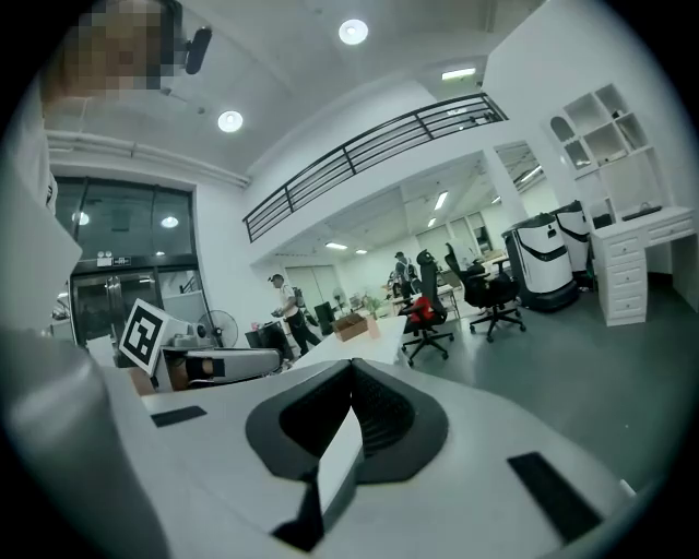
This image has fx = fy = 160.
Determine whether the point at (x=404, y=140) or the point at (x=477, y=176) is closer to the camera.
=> The point at (x=404, y=140) is the nearer one.
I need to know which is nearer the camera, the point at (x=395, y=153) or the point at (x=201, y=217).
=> The point at (x=395, y=153) is the nearer one.
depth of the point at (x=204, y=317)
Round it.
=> The camera is 2.4 m from the point at (x=204, y=317).
